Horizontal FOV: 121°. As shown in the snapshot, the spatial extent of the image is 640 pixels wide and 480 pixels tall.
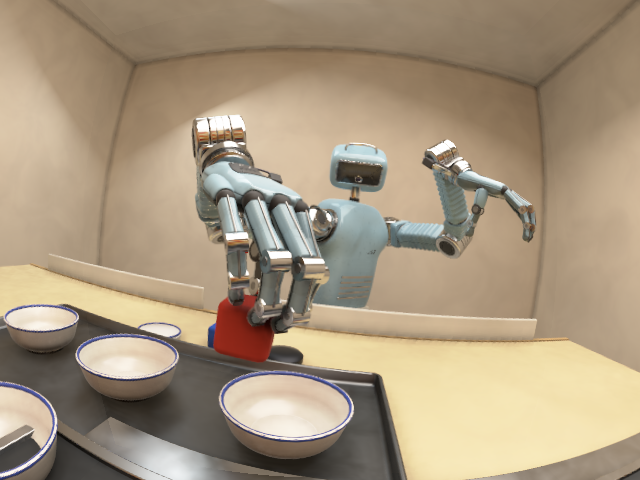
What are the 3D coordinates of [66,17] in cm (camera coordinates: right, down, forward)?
(-173.5, -152.3, 113.0)

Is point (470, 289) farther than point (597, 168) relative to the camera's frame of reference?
Yes

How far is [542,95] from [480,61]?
0.580 m

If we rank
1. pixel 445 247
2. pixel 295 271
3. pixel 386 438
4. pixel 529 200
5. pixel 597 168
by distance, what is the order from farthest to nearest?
pixel 529 200
pixel 597 168
pixel 445 247
pixel 386 438
pixel 295 271

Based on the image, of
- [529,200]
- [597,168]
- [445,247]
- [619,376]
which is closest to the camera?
[619,376]

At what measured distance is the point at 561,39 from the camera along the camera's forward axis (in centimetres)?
113.9

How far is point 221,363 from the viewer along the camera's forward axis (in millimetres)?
483

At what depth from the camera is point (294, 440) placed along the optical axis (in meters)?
0.230

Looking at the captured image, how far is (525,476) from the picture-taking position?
0.655 ft

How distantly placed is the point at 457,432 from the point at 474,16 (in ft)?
6.391

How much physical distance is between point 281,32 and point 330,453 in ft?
7.264

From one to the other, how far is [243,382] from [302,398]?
0.269ft

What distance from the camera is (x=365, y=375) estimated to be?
0.467 m

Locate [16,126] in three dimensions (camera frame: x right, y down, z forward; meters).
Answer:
(-1.829, -0.684, 1.064)

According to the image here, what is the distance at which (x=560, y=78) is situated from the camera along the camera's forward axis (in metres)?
1.422

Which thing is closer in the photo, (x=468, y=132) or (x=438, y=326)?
(x=438, y=326)

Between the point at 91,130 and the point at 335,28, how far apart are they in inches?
76.21

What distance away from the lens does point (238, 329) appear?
23.6 centimetres

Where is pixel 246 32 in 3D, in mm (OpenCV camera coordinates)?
(-512, -1445, 1720)

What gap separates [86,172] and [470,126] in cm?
283.3

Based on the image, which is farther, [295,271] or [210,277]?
[210,277]

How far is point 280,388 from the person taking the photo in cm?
36.7

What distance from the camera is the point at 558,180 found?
1.576 meters
